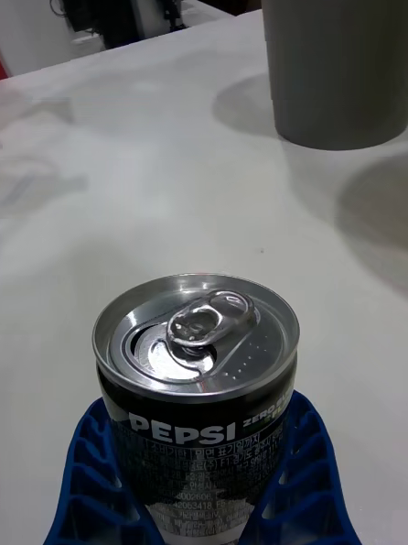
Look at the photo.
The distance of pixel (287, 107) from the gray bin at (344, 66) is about 0.07 meters.
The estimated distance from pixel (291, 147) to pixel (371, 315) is 0.24 meters.
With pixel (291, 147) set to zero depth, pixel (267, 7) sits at -0.06 meters.
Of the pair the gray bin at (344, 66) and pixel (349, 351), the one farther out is the gray bin at (344, 66).
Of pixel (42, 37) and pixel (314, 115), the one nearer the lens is pixel (314, 115).
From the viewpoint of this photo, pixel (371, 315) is 0.24 meters away.
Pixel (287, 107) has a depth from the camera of 0.39 meters.
